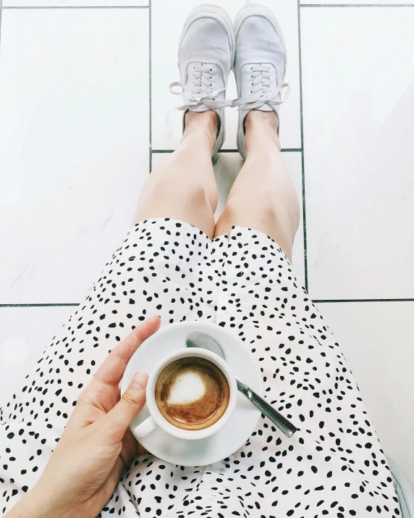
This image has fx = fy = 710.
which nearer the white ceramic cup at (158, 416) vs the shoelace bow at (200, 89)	white ceramic cup
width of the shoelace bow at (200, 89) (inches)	3.4
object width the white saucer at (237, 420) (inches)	5.3
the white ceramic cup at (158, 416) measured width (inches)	3.2
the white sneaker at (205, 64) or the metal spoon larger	white sneaker
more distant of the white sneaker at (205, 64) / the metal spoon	white sneaker
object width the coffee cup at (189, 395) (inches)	3.4
